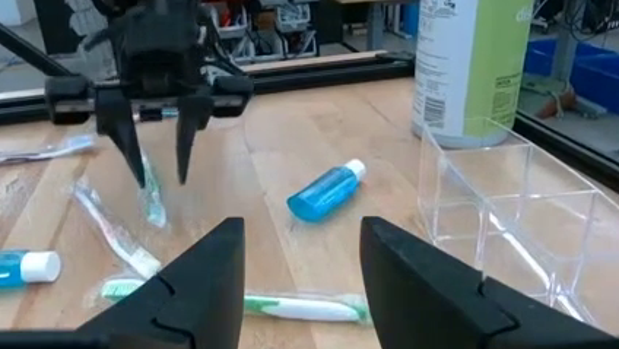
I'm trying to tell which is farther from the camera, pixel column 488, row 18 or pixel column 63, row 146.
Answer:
pixel column 63, row 146
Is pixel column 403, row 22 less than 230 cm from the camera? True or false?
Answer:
false
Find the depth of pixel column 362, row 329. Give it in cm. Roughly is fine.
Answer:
30
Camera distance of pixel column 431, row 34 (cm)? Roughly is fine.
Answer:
49
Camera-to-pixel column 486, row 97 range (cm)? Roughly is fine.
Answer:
50
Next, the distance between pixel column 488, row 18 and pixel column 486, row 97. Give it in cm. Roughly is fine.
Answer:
8
